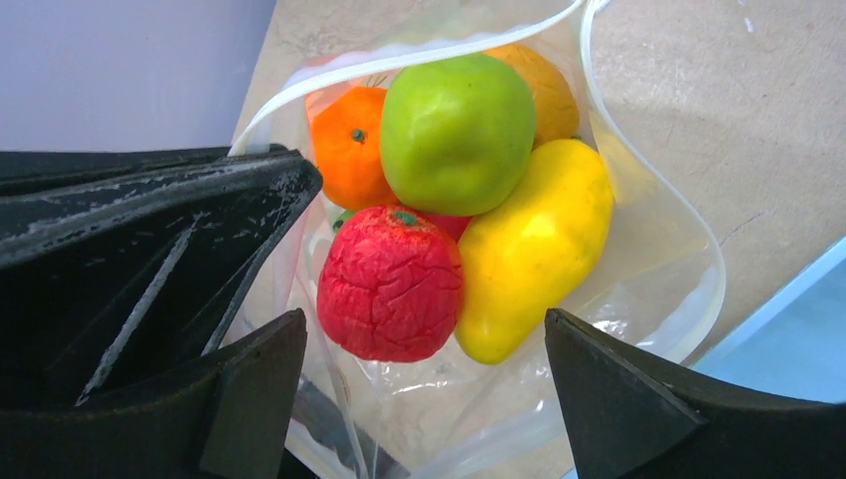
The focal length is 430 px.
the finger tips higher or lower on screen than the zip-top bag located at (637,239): lower
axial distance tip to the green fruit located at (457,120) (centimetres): 6
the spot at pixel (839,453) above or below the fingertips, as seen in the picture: below
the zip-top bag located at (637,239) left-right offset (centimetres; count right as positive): 13
